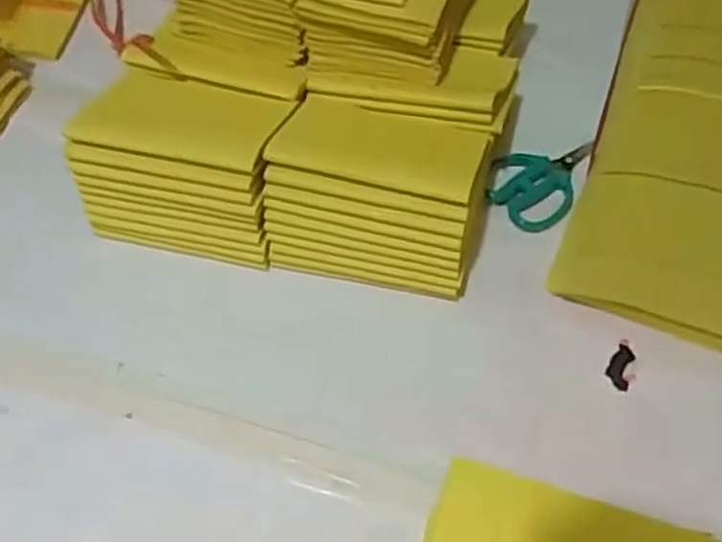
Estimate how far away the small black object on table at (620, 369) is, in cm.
57.8
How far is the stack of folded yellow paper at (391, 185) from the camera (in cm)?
62.0
